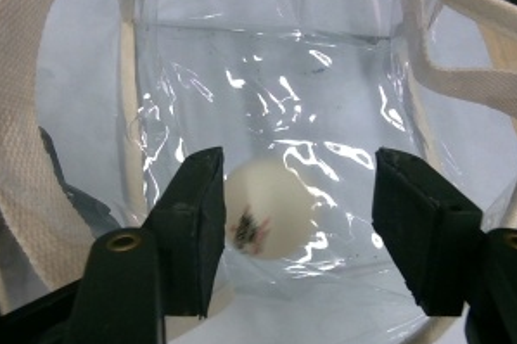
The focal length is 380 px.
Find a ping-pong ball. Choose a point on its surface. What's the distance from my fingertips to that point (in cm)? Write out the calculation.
Where the fingertips would meet: at (298, 177), depth ≈ 11.2 cm
Ping-pong ball: at (268, 199), depth ≈ 27.8 cm
Forward = object depth - fingertip depth = 27.8 - 11.2 = 16.6 cm
Right of the fingertips ≈ -0.9 cm
Down from the fingertips ≈ 2.6 cm
Straight-line distance = sqrt(forward^2 + right^2 + down^2) = sqrt(16.6^2 + (-0.9)^2 + 2.6^2) = 16.8 cm
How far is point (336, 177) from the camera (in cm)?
29.8
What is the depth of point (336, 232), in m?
0.284
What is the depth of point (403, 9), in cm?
20.7
